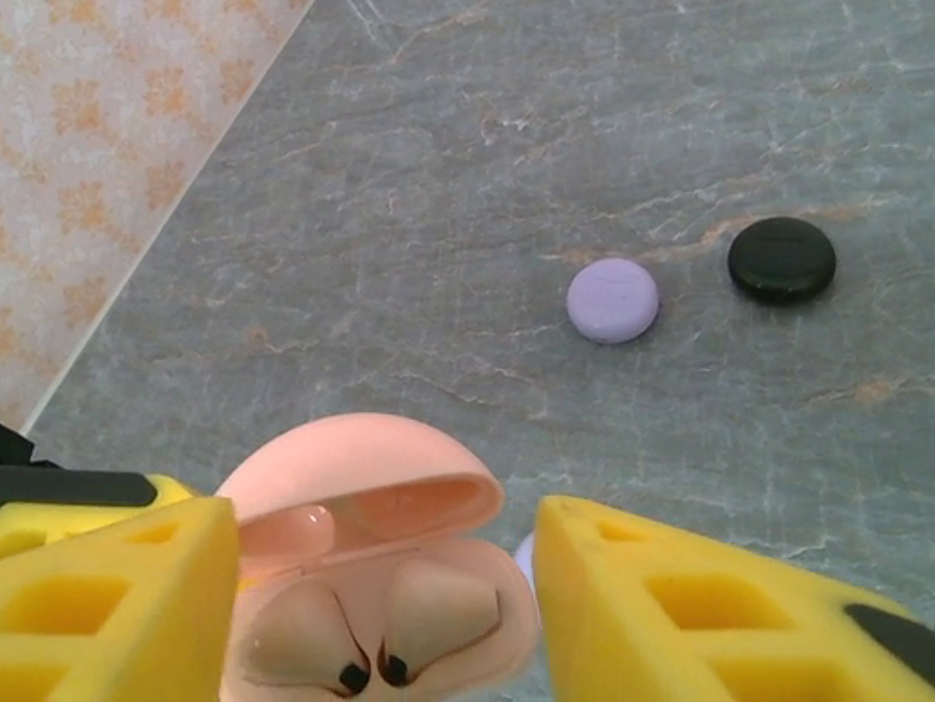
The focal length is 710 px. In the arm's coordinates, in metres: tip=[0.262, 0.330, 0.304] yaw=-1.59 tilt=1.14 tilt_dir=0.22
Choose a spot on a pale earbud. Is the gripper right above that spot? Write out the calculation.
Pale earbud: pixel (442, 610)
Going straight down, the gripper lands at: (434, 554)
Offset right in the picture: about 0.000 m
Offset up in the picture: about -0.007 m
Picture right, in the arm's axes = (cos(yaw), sin(yaw)) = (cos(-1.59), sin(-1.59)) = (-0.019, -1.000)
Picture up, in the arm's axes = (-sin(yaw), cos(yaw)) = (1.000, -0.019)
Move = offset right * picture right + offset up * picture up = 0.000 * (-0.019, -1.000) + (-0.007) * (1.000, -0.019) = (-0.007, 0.000) m
Goal = tip + move = (0.262, 0.330) + (-0.007, 0.000) = (0.255, 0.330) m
Length of the move = sqrt((-0.007)^2 + 0.000^2) = 0.007 m
Lined up (within 0.02 m)? 0.007 < 0.02, so yes
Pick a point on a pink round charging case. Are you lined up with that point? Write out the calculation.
Pink round charging case: pixel (349, 494)
Going straight down, the gripper lands at: (434, 554)
Offset right in the picture: about -0.008 m
Offset up in the picture: about 0.007 m
Picture right, in the arm's axes = (cos(yaw), sin(yaw)) = (cos(-1.59), sin(-1.59)) = (-0.019, -1.000)
Picture up, in the arm's axes = (-sin(yaw), cos(yaw)) = (1.000, -0.019)
Move = offset right * picture right + offset up * picture up = -0.008 * (-0.019, -1.000) + 0.007 * (1.000, -0.019) = (0.007, 0.008) m
Goal = tip + move = (0.262, 0.330) + (0.007, 0.008) = (0.269, 0.338) m
Length of the move = sqrt(0.007^2 + 0.008^2) = 0.011 m
Lined up (within 0.02 m)? 0.011 < 0.02, so yes
